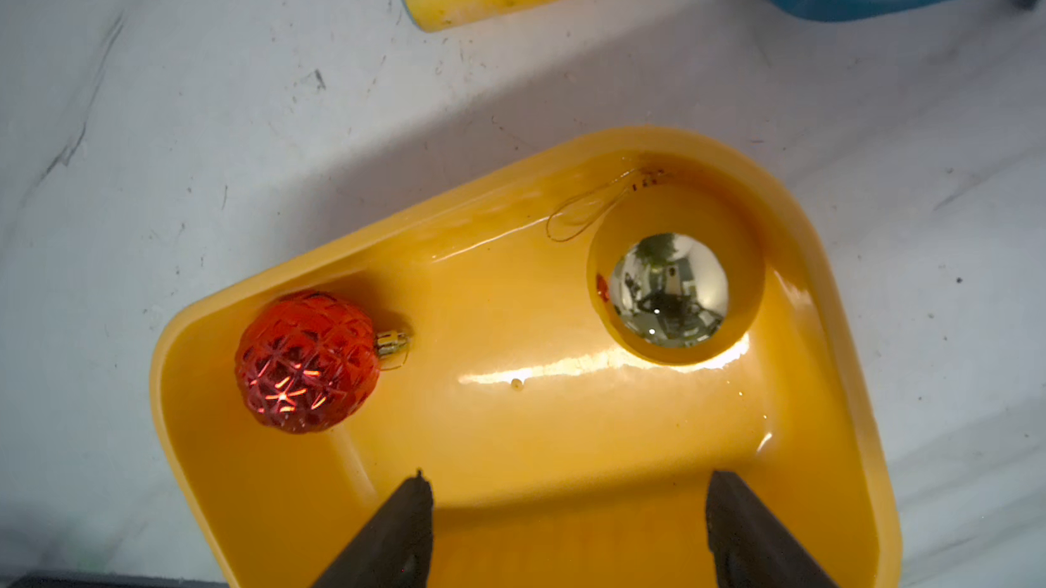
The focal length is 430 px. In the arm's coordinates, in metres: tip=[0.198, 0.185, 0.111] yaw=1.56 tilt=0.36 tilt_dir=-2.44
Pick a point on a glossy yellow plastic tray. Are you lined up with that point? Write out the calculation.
Glossy yellow plastic tray: pixel (558, 430)
Going straight down, the gripper lands at: (622, 334)
Error right in the picture ≈ -0.029 m
Error up in the picture ≈ -0.047 m
Picture right, in the arm's axes = (cos(yaw), sin(yaw)) = (cos(1.56), sin(1.56)) = (0.011, 1.000)
Picture up, in the arm's axes = (-sin(yaw), cos(yaw)) = (-1.000, 0.011)
Move = error right × picture right + error up × picture up = -0.029 × (0.011, 1.000) + (-0.047) × (-1.000, 0.011) = (0.047, -0.030) m
New position = tip + move = (0.198, 0.185) + (0.047, -0.030) = (0.245, 0.155) m
Distance to move = √(0.047² + (-0.030)²) = 0.056 m
Lined up (within 0.02 m)? 0.056 ≥ 0.02, so no
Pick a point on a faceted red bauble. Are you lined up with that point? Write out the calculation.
Faceted red bauble: pixel (307, 362)
Going straight down, the gripper lands at: (622, 334)
Error right in the picture ≈ -0.125 m
Error up in the picture ≈ -0.007 m
Picture right, in the arm's axes = (cos(yaw), sin(yaw)) = (cos(1.56), sin(1.56)) = (0.011, 1.000)
Picture up, in the arm's axes = (-sin(yaw), cos(yaw)) = (-1.000, 0.011)
Move = error right × picture right + error up × picture up = -0.125 × (0.011, 1.000) + (-0.007) × (-1.000, 0.011) = (0.006, -0.125) m
New position = tip + move = (0.198, 0.185) + (0.006, -0.125) = (0.204, 0.060) m
Distance to move = √(0.006² + (-0.125)²) = 0.125 m
Lined up (within 0.02 m)? 0.125 ≥ 0.02, so no
